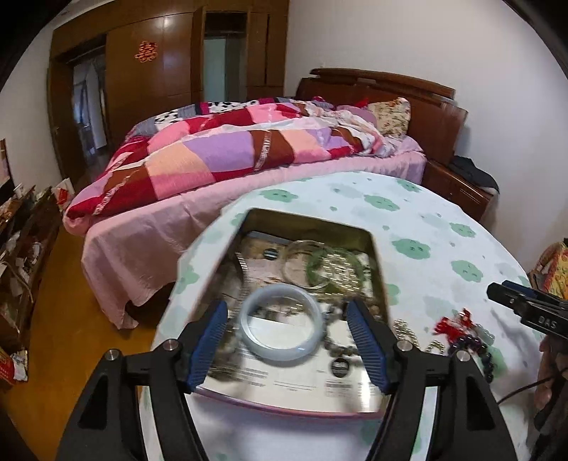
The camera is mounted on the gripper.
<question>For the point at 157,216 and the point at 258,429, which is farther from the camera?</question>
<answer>The point at 157,216.</answer>
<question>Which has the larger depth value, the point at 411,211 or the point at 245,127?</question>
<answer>The point at 245,127.</answer>
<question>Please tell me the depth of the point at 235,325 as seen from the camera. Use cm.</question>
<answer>About 17.2 cm.</answer>
